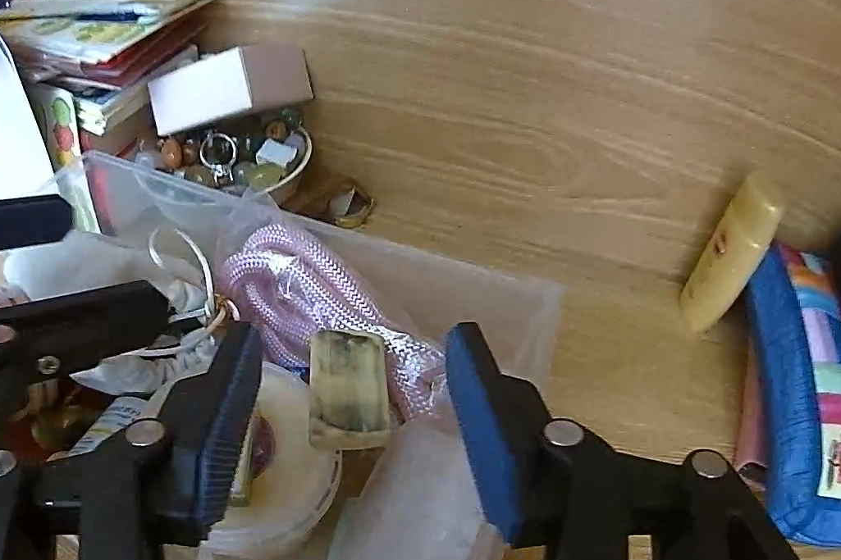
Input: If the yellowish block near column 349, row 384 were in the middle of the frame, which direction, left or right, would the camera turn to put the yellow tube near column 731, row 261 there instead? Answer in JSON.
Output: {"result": "right"}
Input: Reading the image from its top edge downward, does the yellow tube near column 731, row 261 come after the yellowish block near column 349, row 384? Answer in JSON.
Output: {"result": "no"}
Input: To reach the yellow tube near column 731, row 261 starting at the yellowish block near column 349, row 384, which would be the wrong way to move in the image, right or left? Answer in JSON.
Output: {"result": "left"}
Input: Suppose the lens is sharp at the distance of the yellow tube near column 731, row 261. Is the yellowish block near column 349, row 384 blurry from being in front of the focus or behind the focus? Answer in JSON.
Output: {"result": "in front of the focus"}
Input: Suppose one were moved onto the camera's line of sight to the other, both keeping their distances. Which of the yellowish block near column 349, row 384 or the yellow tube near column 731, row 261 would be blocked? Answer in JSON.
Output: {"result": "the yellow tube"}
